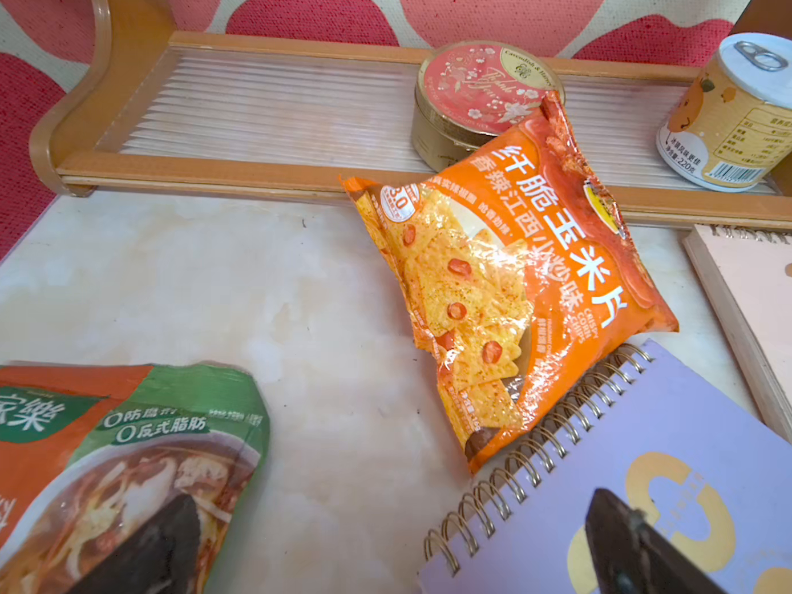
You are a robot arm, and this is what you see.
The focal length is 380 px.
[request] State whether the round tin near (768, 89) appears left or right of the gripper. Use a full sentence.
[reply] Measured against the claw, the round tin near (768, 89) lies right.
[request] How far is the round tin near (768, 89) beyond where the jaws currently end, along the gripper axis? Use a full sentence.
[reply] The fingertips would draw level with the round tin near (768, 89) after a forward move of 7.4 inches.
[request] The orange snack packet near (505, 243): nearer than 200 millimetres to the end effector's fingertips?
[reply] Yep
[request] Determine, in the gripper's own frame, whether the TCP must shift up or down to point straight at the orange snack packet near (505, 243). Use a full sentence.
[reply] To aim directly at the orange snack packet near (505, 243), the end effector must shift, in its own frame, up.
